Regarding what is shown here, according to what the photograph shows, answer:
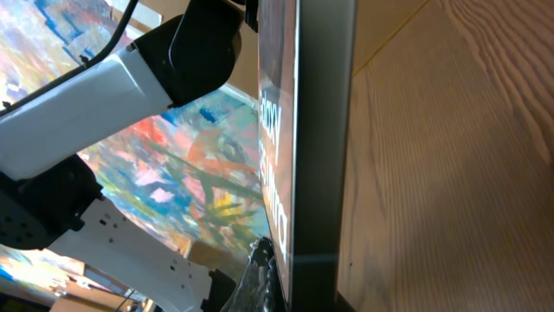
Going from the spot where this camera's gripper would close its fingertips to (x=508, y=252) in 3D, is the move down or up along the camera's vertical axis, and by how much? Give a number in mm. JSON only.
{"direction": "down", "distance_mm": 49}

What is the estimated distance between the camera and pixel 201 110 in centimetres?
90.9

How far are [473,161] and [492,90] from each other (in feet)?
0.310

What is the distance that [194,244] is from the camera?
1663 millimetres

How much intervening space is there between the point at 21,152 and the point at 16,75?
37.89 inches

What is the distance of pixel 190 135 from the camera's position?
1.003 metres

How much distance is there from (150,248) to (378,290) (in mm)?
294

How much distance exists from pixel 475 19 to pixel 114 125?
0.497 metres

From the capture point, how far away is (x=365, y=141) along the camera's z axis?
520mm

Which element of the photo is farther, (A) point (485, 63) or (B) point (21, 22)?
(B) point (21, 22)

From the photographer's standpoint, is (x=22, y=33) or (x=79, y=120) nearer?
(x=79, y=120)

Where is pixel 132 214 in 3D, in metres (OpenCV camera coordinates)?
(-0.779, 0.328, 1.530)

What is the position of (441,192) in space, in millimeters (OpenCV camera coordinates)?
(195, 44, 324)

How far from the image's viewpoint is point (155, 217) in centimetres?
150.6

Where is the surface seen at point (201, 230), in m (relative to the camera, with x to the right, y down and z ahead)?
(-0.396, 0.408, 1.519)

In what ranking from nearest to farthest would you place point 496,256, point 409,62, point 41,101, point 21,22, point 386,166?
point 41,101
point 496,256
point 386,166
point 409,62
point 21,22

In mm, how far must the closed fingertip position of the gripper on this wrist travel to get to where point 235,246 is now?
1582

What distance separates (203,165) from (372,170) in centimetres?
78.4

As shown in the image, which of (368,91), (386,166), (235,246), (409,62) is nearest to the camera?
(386,166)

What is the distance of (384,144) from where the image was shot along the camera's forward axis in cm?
46.3

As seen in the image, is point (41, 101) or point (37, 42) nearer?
point (41, 101)

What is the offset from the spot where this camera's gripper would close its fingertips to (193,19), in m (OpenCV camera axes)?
(-0.056, -0.128, 0.099)

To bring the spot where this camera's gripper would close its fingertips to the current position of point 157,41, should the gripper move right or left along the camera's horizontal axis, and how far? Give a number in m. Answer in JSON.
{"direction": "left", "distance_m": 0.084}

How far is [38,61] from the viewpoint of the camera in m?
0.867

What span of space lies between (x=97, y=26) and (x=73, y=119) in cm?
68.3

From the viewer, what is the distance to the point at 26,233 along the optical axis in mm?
273

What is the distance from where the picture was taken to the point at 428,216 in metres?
0.326
